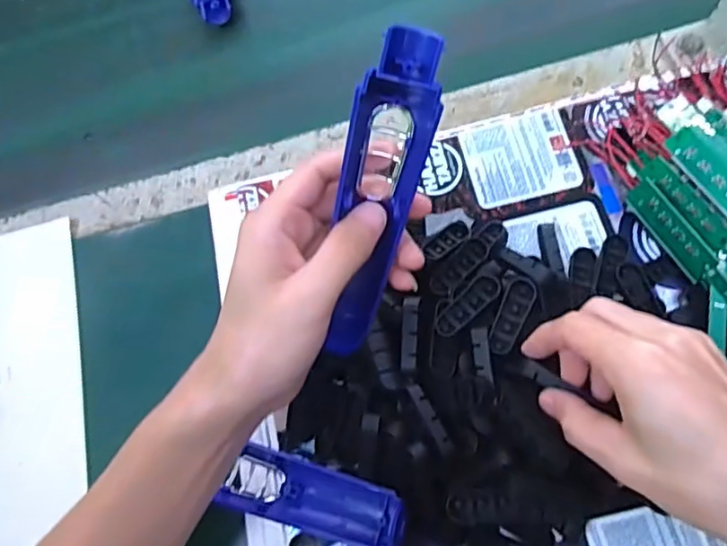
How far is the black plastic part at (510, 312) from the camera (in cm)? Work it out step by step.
Edges: (528, 280), (494, 354)
Real span: about 4.9 cm
Span in pixels = sqrt((528 - 494)^2 + (354 - 280)^2) = 81 px
Focal length: about 570 px
Distance = focal length * real span / span in pixels = 570 * 4.9 / 81 = 34.5 cm
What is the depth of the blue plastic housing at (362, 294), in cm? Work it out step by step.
Edges: (419, 28), (326, 352)
Real span: about 17.2 cm
Span in pixels = sqrt((419 - 326)^2 + (352 - 28)^2) = 337 px
Distance = focal length * real span / span in pixels = 570 * 17.2 / 337 = 29.1 cm
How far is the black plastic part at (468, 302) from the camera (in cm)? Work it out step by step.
Edges: (437, 333), (497, 277)
Real span: about 5.1 cm
Span in pixels = sqrt((497 - 437)^2 + (333 - 277)^2) = 82 px
Distance = focal length * real span / span in pixels = 570 * 5.1 / 82 = 35.5 cm
